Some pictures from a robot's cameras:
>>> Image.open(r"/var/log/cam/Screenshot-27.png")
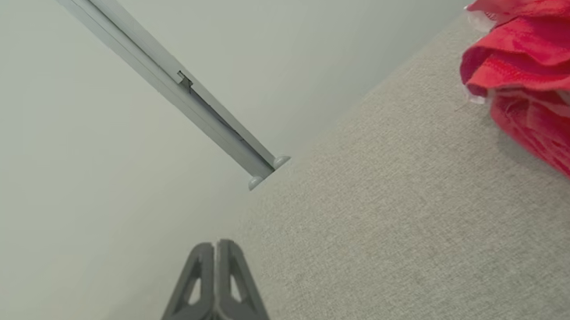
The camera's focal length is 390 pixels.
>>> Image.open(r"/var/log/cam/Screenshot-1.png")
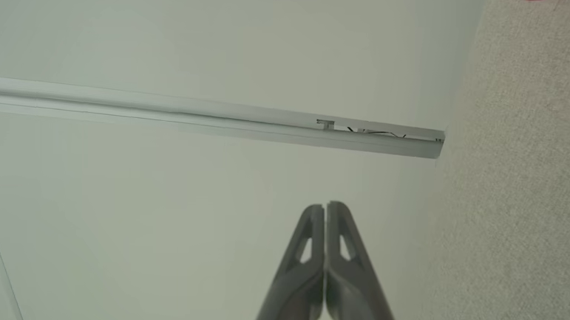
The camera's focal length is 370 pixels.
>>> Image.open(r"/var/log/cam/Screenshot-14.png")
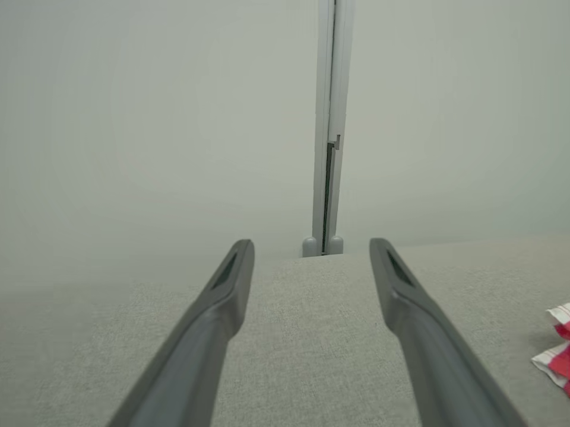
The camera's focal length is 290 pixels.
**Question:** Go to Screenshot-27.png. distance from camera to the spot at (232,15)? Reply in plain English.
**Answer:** The spot at (232,15) sits about 710 mm away.

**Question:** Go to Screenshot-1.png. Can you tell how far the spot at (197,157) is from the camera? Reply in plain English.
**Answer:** The depth is 810 mm.

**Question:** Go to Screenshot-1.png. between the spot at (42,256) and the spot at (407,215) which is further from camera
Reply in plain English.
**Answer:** Farther: the spot at (42,256)

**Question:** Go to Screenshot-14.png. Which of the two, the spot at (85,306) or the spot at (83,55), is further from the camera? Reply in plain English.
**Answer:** The spot at (83,55) is more distant.

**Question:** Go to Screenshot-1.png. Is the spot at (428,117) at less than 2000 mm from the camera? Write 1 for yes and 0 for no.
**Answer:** 1

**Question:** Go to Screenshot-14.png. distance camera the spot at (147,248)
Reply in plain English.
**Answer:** Approximately 735 mm.

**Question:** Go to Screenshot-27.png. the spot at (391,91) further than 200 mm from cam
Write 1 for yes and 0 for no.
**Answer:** 1

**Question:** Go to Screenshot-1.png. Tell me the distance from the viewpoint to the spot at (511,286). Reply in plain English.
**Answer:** Somewhere near 223 mm.

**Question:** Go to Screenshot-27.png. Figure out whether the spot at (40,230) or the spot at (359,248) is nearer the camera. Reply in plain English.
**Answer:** The closer one is the spot at (359,248).

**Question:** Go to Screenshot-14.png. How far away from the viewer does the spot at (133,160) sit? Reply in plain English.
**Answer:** Roughly 655 mm.

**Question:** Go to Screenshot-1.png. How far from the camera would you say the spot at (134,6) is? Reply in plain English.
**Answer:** Close to 702 mm.

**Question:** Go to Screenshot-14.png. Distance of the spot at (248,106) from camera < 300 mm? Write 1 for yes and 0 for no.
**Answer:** 0

